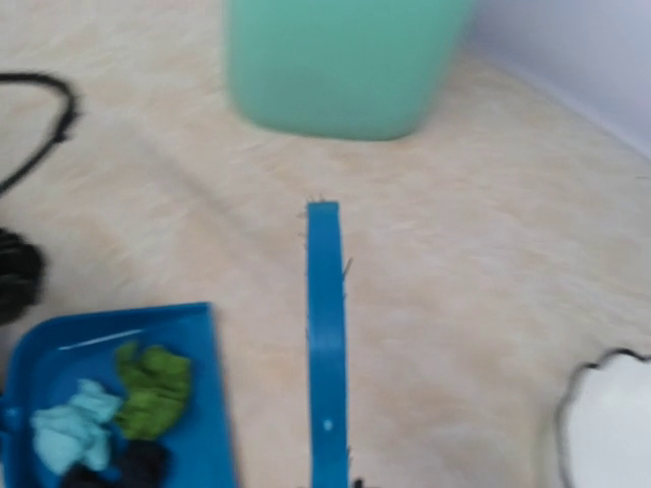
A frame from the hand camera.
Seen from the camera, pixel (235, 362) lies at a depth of 11.8 in.
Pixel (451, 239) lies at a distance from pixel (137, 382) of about 9.6 in.
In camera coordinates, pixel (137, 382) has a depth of 10.3 in.
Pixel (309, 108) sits 16.1 in from the camera.
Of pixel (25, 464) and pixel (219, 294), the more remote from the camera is pixel (219, 294).
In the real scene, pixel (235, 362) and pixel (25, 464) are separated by 5.0 in, point to point.
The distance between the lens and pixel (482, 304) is 13.9 in.
